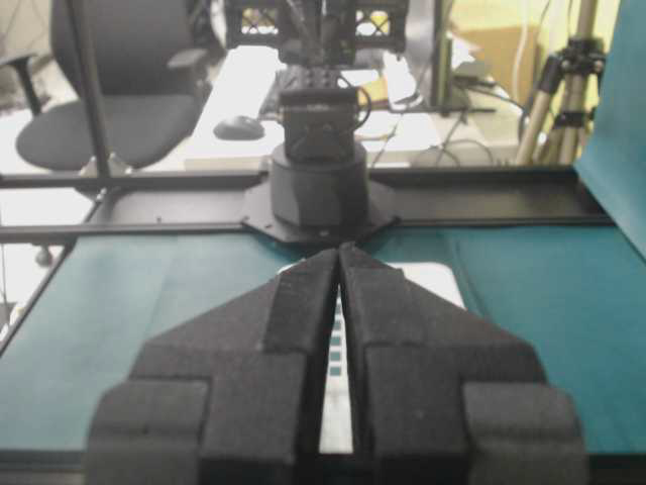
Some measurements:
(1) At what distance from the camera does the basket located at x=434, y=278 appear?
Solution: 71.2 cm
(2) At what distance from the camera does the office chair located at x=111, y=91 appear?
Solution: 202.6 cm
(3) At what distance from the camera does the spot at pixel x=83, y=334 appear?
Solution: 62.5 cm
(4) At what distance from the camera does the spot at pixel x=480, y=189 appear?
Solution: 92.7 cm
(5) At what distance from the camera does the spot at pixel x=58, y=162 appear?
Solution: 168.1 cm
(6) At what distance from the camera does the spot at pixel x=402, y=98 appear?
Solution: 139.4 cm
